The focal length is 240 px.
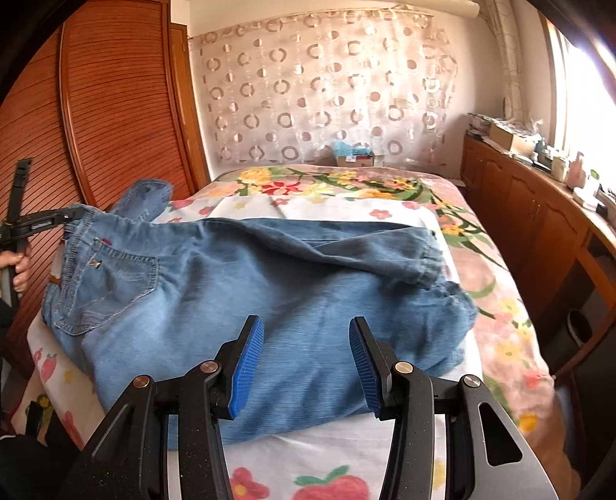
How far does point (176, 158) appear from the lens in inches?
44.39

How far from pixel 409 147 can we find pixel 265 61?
1.395m

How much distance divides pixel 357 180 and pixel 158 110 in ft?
3.667

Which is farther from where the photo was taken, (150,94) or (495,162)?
(495,162)

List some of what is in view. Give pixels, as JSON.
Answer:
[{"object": "jeans", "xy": [269, 292]}]

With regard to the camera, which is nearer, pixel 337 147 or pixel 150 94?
pixel 150 94

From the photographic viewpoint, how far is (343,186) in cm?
96.3

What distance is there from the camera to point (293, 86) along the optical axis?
5.067 ft

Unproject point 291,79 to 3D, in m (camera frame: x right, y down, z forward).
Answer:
(-0.111, -1.470, 1.509)

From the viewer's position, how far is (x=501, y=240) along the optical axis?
1.077 metres

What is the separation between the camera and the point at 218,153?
2.020m

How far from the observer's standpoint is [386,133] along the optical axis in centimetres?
161.9

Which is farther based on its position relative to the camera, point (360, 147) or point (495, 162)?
point (360, 147)

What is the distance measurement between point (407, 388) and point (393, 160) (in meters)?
1.984

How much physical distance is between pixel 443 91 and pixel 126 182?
7.132ft

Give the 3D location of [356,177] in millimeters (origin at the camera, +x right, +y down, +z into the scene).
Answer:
(244, -406, 1076)

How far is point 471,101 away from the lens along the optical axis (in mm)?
1229

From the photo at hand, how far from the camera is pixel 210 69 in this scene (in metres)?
1.503
